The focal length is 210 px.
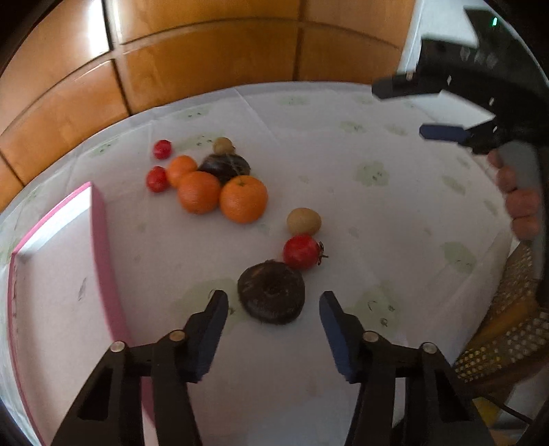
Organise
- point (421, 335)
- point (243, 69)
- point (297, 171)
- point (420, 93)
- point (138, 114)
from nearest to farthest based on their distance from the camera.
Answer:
point (420, 93) < point (421, 335) < point (297, 171) < point (138, 114) < point (243, 69)

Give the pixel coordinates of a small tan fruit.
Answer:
[304, 221]

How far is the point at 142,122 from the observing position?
0.918ft

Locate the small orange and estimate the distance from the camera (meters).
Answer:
[180, 165], 0.185 meters

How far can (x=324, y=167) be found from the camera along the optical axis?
0.770 ft

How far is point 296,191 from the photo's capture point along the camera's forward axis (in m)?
0.212

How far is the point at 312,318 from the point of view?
148 mm

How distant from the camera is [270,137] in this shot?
0.853 ft

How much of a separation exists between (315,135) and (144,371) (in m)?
0.313

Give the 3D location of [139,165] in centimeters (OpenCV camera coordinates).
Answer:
(-17.4, -9.7, 22.3)

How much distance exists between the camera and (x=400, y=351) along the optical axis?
0.066m

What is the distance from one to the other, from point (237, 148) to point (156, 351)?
24.0 centimetres

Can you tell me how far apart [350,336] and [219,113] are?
34.8 cm

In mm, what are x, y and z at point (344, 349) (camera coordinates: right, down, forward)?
(28, 44, 72)

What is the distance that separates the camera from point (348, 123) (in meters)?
0.303

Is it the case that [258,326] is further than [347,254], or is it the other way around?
[347,254]

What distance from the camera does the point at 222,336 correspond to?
137mm

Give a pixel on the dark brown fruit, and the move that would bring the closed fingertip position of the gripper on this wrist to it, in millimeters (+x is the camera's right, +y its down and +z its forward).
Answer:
(271, 297), offset (0, 3, 1)

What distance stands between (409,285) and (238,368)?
163 mm

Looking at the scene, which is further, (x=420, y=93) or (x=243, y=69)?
(x=243, y=69)
